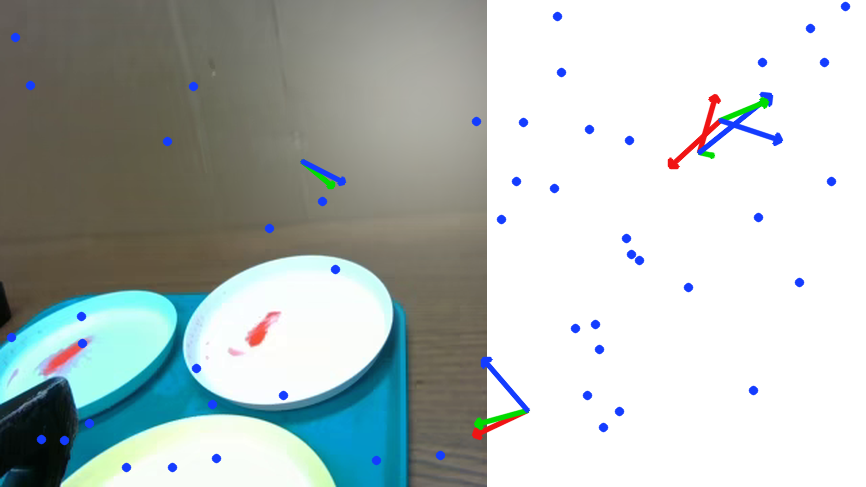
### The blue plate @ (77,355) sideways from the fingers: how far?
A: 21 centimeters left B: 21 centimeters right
A

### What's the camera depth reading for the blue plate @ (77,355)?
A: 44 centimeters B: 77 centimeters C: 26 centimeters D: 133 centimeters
A

